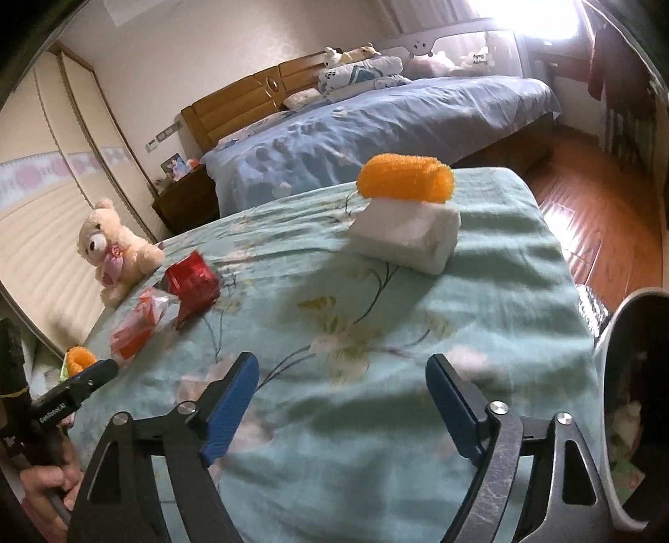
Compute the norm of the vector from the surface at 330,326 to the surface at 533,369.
Straight line: 0.136m.
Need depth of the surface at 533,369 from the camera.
It's roughly 0.104m from the lens.
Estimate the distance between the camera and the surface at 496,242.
I'd say 0.170m.
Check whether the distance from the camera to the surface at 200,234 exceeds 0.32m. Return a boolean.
true
